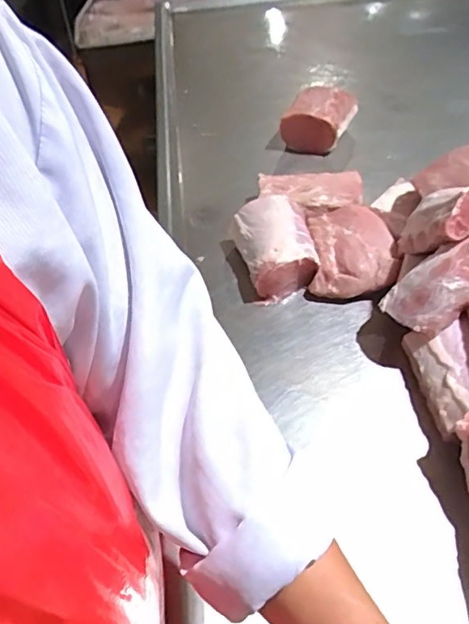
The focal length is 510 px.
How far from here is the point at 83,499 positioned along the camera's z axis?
230 mm

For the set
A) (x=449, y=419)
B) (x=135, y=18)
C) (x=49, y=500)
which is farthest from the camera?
(x=135, y=18)

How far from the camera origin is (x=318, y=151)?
111.8 cm

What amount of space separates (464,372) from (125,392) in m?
0.49

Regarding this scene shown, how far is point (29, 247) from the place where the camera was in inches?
7.78

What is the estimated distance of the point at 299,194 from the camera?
0.90m

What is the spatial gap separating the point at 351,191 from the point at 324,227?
3.82 inches

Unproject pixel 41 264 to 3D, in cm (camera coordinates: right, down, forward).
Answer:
(-7.8, -1.9, 20.5)

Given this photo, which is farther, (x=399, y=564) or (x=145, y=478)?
(x=399, y=564)

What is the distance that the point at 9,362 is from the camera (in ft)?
0.62

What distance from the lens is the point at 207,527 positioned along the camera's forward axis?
0.992 ft

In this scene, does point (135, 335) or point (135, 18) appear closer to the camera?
point (135, 335)

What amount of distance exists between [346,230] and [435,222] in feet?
0.49

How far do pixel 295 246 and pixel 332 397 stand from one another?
0.24 meters

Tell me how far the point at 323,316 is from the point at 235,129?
0.67 m

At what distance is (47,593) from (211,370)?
0.15 metres

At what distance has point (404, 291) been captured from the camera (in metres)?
0.70

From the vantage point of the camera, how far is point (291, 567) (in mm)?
279

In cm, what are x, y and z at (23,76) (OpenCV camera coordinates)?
(-9.1, -10.1, 22.4)

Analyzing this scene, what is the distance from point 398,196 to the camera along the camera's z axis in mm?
901

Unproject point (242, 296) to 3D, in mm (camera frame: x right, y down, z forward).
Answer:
(13, -24, 827)

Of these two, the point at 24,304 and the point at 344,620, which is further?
the point at 344,620

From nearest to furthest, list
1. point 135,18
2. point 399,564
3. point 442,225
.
point 399,564, point 442,225, point 135,18
